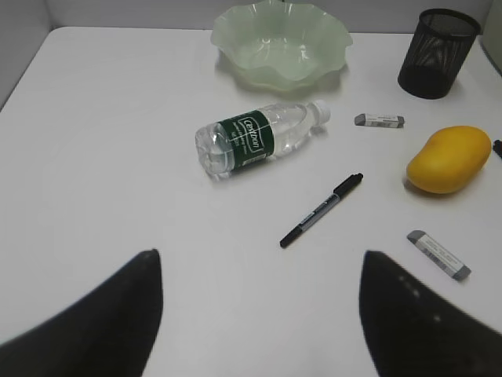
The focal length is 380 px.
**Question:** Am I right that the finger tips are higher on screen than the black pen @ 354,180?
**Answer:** No.

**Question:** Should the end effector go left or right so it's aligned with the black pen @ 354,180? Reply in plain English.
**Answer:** Going by the photo, right.

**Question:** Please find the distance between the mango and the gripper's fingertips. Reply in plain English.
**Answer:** The mango is 38.7 cm away.

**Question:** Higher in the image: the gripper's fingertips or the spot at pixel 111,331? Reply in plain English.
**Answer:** In the image, the gripper's fingertips appear higher than the spot at pixel 111,331.

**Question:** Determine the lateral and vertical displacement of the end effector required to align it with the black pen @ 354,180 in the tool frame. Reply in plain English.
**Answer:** It's 11.8 cm right and 9.7 cm down.

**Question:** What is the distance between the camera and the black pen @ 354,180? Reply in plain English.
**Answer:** Approximately 45.5 cm.

